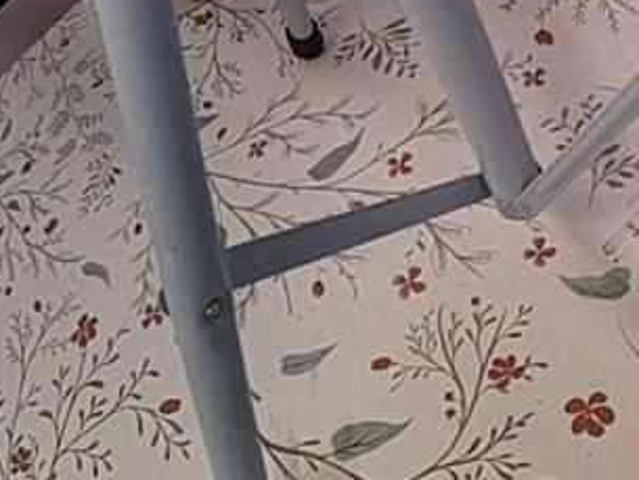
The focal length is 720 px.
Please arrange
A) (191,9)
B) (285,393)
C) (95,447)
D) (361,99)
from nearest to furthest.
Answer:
(285,393) < (95,447) < (361,99) < (191,9)

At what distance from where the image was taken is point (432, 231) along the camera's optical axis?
29.9cm

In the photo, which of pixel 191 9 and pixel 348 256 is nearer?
pixel 348 256

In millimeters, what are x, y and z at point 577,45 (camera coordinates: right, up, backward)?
(123, 91, -317)

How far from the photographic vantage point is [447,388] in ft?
0.847

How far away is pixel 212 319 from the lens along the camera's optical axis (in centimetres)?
14.1

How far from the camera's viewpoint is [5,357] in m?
0.381

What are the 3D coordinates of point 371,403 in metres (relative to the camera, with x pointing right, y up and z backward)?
(0.021, -0.062, -0.269)

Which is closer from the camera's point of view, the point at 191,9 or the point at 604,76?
the point at 604,76

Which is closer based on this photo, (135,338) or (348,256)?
(348,256)

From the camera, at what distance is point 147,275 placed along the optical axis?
36.3cm

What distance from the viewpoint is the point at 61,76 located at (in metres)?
0.537

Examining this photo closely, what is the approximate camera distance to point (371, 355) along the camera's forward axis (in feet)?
0.918

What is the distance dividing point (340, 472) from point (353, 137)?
0.165 m

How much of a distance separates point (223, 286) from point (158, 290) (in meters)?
0.222

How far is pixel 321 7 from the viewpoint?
16.62 inches

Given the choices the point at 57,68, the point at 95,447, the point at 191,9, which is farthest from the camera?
the point at 57,68

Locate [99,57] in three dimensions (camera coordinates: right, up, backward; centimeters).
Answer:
(-16.6, 14.2, -52.1)

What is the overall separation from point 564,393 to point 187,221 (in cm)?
16.4

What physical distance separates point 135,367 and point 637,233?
0.765ft

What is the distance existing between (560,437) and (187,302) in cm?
15.2

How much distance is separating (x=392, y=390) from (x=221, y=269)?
0.147 meters

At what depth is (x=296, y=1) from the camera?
36.1 centimetres
